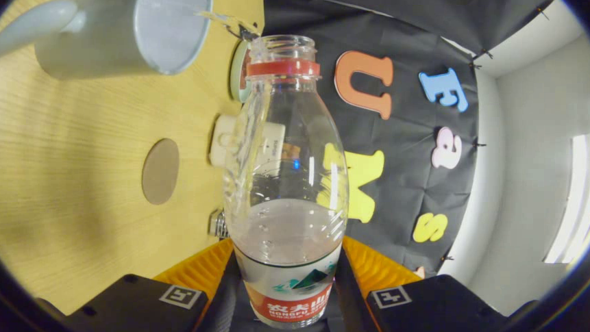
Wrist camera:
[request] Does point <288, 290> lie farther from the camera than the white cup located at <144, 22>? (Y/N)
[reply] Y
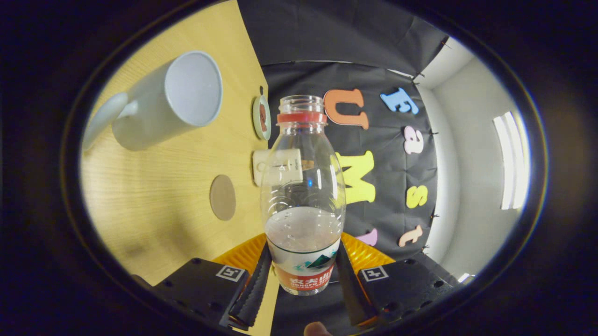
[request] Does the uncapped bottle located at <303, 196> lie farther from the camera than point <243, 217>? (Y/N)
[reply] N
